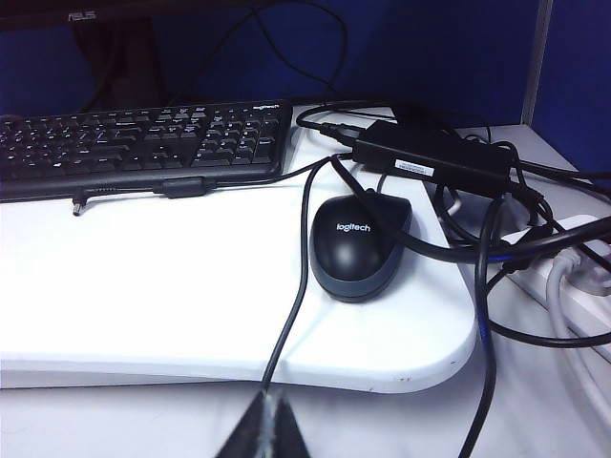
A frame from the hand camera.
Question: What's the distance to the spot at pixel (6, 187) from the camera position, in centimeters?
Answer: Maybe 39.6cm.

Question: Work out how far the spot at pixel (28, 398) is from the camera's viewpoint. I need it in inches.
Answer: It's 10.9in away.

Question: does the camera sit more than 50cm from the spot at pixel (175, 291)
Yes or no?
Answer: no

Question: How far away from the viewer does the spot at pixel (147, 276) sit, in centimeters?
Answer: The spot at pixel (147, 276) sits about 29.2cm away.

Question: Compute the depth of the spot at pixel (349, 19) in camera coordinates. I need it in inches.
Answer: It's roughly 20.3in from the lens.

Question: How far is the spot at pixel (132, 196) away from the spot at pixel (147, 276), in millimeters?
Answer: 128mm or so.

